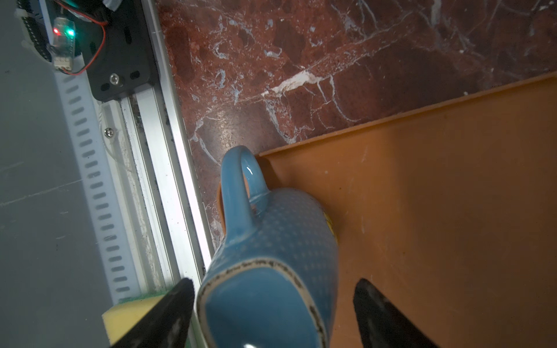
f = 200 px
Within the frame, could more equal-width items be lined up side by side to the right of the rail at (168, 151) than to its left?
yes
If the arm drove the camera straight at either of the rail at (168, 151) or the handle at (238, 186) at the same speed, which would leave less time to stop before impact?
the handle
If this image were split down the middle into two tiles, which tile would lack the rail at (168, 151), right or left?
right
